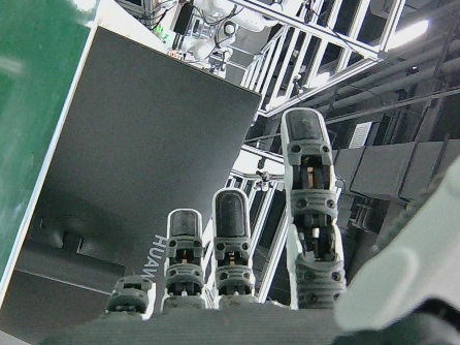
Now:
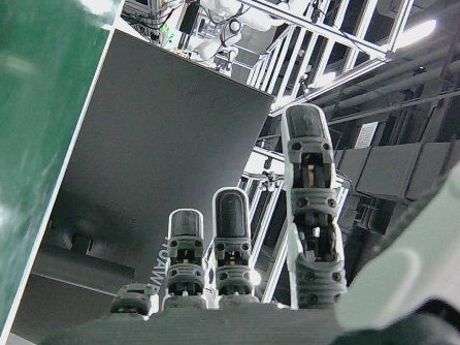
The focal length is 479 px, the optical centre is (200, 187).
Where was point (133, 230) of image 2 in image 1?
[124, 230]
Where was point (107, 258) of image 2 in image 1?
[98, 257]
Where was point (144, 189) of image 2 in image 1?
[135, 188]
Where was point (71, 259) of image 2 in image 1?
[61, 259]
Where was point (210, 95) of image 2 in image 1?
[199, 94]
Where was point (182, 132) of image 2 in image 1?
[171, 131]
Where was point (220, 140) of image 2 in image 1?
[209, 139]
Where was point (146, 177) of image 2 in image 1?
[137, 176]
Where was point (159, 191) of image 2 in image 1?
[149, 190]
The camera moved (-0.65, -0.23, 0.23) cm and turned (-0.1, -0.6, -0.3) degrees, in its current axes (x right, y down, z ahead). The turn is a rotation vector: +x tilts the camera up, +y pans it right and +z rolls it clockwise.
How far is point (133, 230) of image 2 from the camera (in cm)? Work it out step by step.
Same point in image 1: (124, 230)
Lens distortion: small
With the camera's turn undone = (124, 230) rotated by (0.1, 0.6, 0.3) degrees = (129, 229)
Parallax in x = 129 - 133 = -4 px, too small to triangulate
Estimated depth ≈ 61.7 cm
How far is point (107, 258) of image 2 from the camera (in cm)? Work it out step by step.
Same point in image 1: (98, 257)
Lens distortion: small
With the camera's turn undone = (98, 257) rotated by (0.1, 0.6, 0.3) degrees = (103, 255)
Parallax in x = 103 - 107 = -4 px, too small to triangulate
Estimated depth ≈ 64.5 cm
